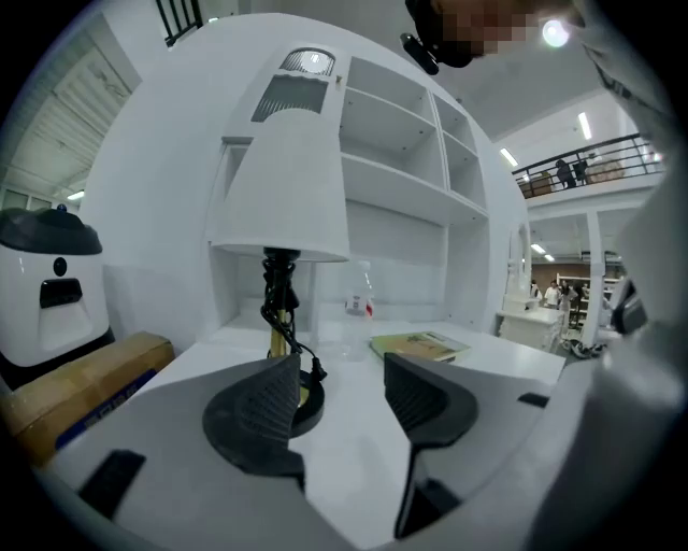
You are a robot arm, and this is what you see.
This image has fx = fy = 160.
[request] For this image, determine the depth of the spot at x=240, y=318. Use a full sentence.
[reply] The spot at x=240, y=318 sits 50.2 cm from the camera.
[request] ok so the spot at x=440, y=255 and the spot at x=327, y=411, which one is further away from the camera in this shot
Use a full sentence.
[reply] For the spot at x=440, y=255 versus the spot at x=327, y=411, the deeper object is the spot at x=440, y=255.
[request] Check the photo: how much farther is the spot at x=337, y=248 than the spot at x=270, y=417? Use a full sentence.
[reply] The spot at x=337, y=248 is more remote from the camera than the spot at x=270, y=417 by 8.7 cm.
